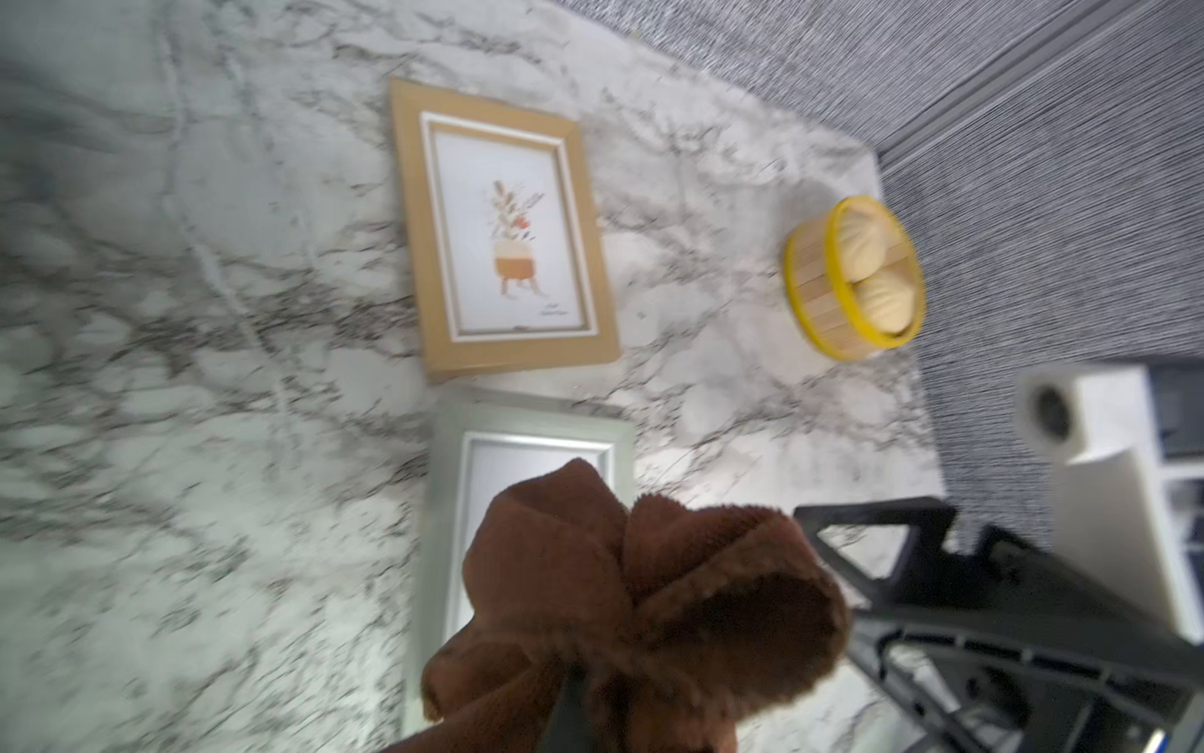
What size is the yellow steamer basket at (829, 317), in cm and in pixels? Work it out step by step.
True size: about 14.3 cm
Edges: (831, 210), (875, 351)
Apparent size = sqrt((875 - 831)^2 + (351 - 210)^2) = 148 px
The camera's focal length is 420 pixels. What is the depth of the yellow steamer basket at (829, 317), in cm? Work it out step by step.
Depth = focal length * true size / apparent size = 420 * 14.3 / 148 = 40.6 cm
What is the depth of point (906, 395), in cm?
53.8
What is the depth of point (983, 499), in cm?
55.0
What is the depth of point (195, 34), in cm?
24.7
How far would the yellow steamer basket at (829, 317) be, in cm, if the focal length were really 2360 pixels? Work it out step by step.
Depth = focal length * true size / apparent size = 2360 * 14.3 / 148 = 228.0 cm
